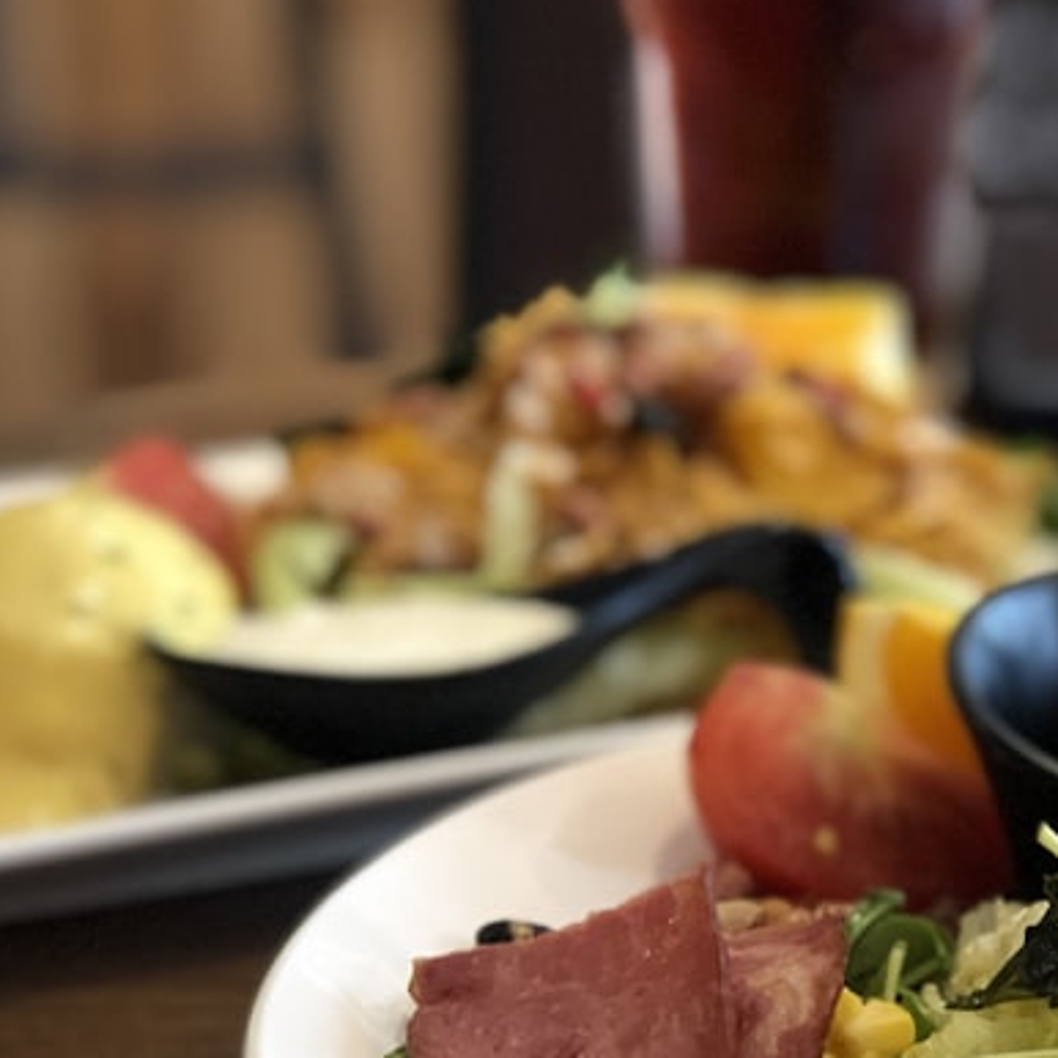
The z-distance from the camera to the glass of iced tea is 94.3 centimetres.
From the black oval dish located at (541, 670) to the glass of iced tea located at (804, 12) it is 28.7 centimetres.
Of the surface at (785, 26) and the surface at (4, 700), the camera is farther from the surface at (785, 26).
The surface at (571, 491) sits 80.2 centimetres from the camera.
